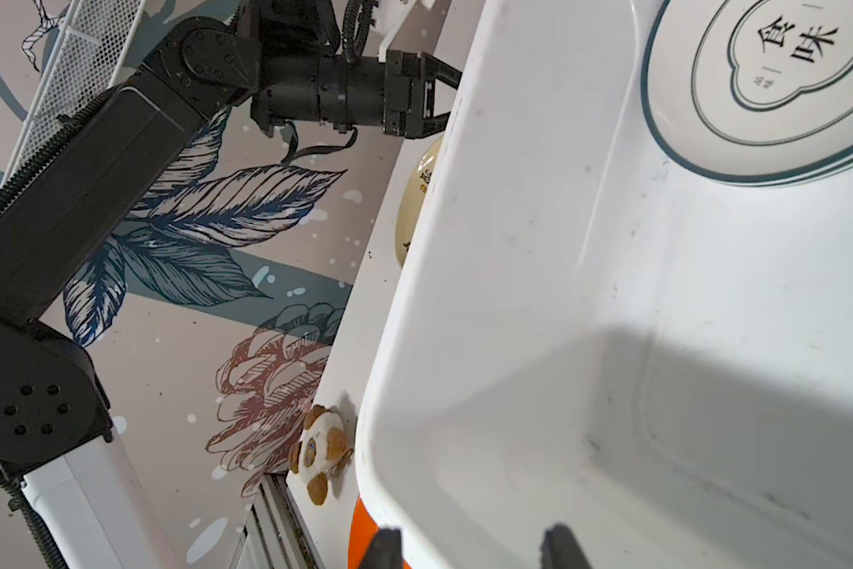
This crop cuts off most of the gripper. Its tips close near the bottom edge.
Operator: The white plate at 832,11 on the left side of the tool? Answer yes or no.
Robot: no
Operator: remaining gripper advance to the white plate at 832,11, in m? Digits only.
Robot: 0.243
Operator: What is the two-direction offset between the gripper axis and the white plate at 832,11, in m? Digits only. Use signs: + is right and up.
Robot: 0.191, 0.055
